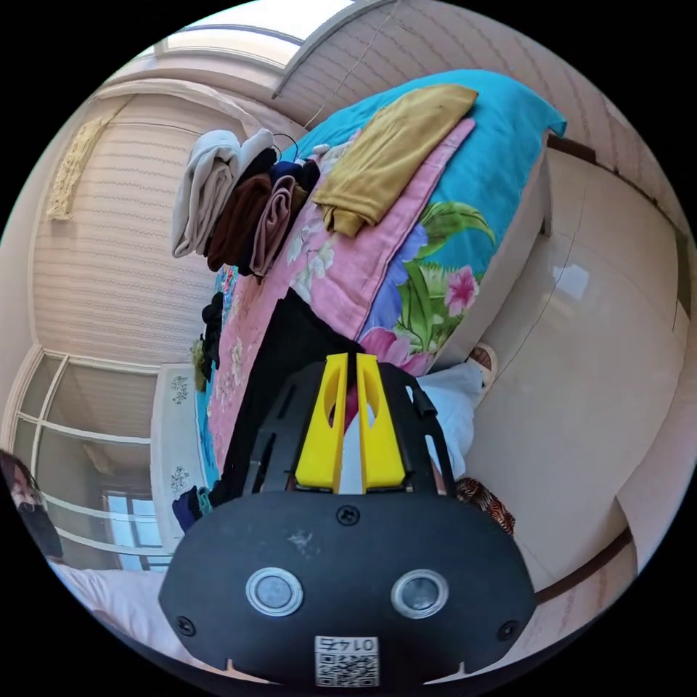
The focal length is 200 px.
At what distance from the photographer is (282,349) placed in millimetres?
377
